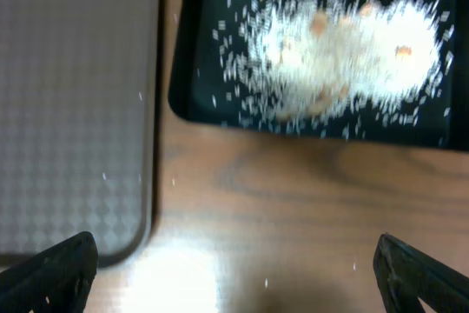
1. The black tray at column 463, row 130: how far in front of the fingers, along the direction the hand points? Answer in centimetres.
16.7
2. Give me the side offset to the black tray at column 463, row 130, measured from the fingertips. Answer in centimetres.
20.7 right
